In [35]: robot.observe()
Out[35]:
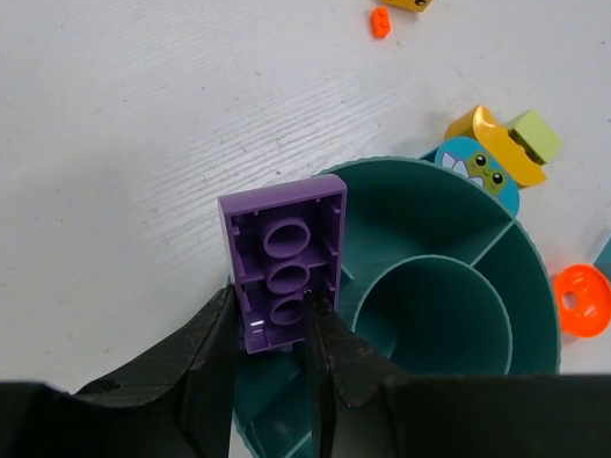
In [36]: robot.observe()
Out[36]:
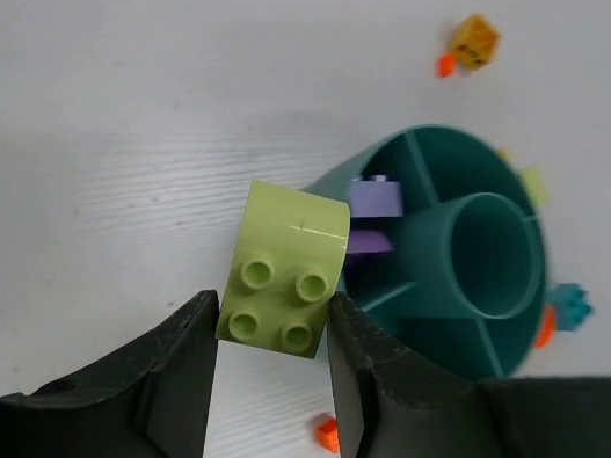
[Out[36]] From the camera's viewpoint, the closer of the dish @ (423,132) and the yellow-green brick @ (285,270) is the yellow-green brick.
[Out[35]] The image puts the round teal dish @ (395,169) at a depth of 20.0 centimetres.
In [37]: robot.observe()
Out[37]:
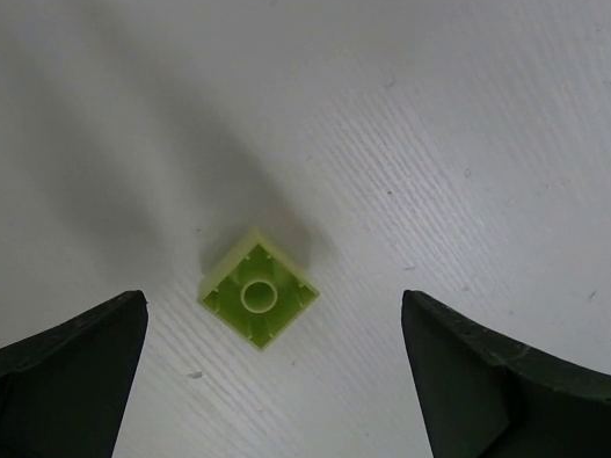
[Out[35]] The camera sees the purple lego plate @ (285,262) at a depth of 12.9 centimetres.
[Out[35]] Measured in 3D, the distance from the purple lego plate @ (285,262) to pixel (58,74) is 20.8 centimetres.
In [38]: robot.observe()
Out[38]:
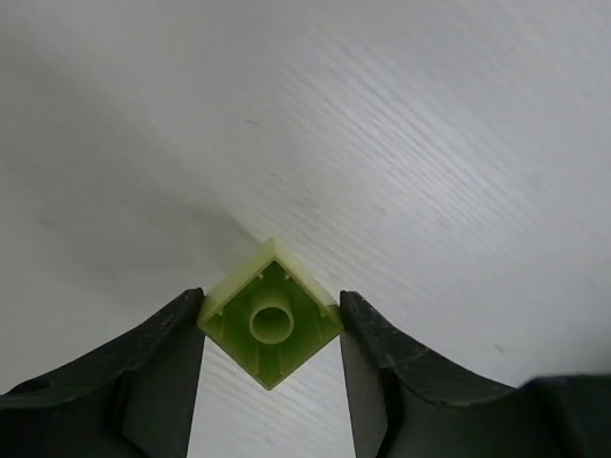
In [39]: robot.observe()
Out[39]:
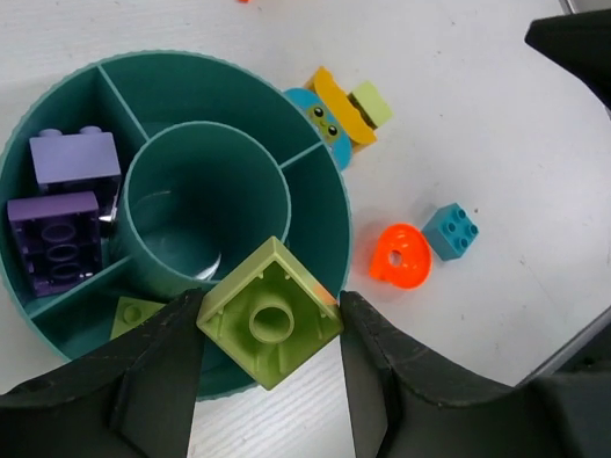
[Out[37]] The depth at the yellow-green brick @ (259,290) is 16.5 centimetres.
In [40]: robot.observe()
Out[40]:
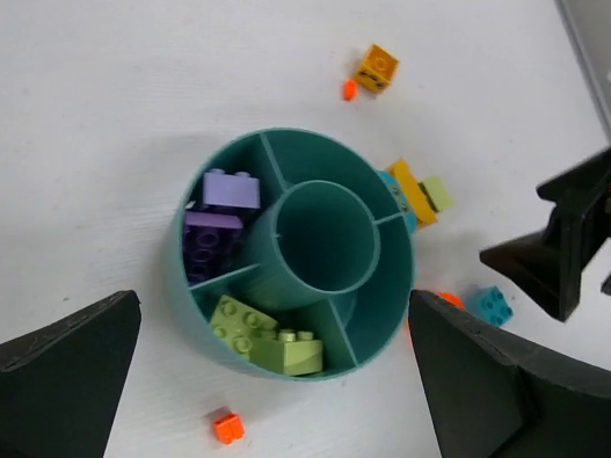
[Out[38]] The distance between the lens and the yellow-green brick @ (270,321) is 12.9 centimetres.
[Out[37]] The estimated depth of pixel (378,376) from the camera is 20.2 centimetres.
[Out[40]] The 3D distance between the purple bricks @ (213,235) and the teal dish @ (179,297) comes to 4.0 centimetres.
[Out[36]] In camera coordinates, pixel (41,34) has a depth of 25.4 centimetres.
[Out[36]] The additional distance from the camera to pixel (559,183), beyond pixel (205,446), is 18.7 centimetres.
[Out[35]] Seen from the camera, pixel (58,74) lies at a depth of 25.5 centimetres.
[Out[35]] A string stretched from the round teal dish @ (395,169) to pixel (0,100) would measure 21.7 centimetres.
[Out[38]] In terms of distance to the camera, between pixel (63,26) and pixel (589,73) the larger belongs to pixel (589,73).
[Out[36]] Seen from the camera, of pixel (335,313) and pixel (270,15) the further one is pixel (270,15).
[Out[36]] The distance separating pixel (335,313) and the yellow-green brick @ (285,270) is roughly 2.3 centimetres.
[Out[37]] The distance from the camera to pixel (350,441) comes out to 20.8 centimetres.
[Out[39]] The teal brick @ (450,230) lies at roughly 35.0 centimetres from the camera.
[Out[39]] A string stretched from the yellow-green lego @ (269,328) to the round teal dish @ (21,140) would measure 12.1 centimetres.
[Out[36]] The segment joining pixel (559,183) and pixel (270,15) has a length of 31.3 centimetres.
